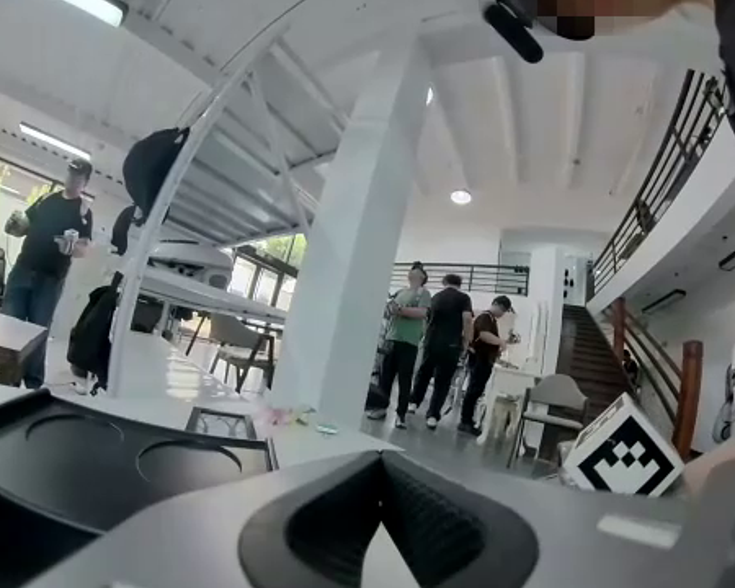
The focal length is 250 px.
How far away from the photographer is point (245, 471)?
16.4 cm

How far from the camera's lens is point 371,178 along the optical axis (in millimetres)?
772

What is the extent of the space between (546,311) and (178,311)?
19.534 feet

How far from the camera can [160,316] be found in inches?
79.30

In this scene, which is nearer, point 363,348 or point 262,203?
point 363,348

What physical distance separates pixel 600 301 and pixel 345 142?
5.694 metres

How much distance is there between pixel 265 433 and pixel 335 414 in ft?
1.018

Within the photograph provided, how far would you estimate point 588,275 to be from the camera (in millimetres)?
4840

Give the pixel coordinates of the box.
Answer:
[79, 467]

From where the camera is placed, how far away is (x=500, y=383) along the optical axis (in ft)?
6.568

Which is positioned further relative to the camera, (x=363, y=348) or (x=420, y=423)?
(x=420, y=423)

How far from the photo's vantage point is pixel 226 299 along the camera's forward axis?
65.9 cm

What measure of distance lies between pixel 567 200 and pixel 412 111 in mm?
6178

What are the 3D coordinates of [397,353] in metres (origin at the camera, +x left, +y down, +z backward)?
(-0.300, 0.592, -2.391)

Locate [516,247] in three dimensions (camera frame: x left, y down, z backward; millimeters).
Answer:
(-3707, -1253, -5596)

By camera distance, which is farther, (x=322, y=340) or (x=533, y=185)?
(x=533, y=185)

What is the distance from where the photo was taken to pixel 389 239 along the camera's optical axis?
0.868 metres

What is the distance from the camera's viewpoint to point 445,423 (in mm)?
2524
